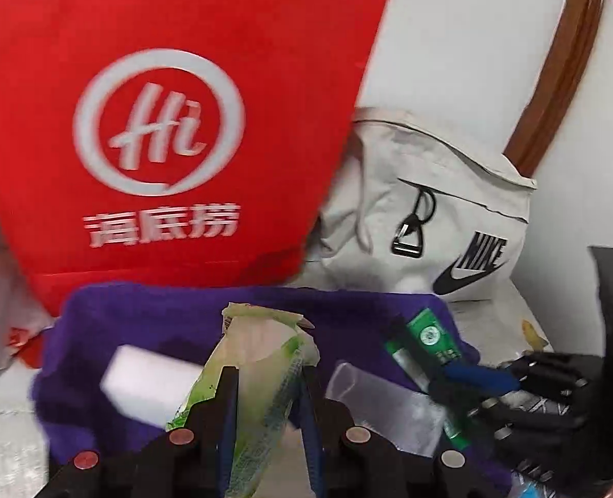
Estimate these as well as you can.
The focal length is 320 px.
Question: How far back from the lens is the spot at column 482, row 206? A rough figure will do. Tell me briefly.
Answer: Roughly 29 cm from the viewpoint.

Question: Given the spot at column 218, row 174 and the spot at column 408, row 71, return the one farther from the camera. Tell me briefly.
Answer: Farther: the spot at column 408, row 71

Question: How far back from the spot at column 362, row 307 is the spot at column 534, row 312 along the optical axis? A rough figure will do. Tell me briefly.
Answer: 26 cm farther.

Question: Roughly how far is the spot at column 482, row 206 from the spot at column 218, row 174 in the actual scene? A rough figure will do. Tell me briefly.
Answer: It's about 26 cm.

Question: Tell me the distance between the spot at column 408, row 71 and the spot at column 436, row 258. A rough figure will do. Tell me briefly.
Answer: I get 23 cm.

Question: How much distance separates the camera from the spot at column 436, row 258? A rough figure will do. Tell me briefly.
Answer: Maybe 28 cm.

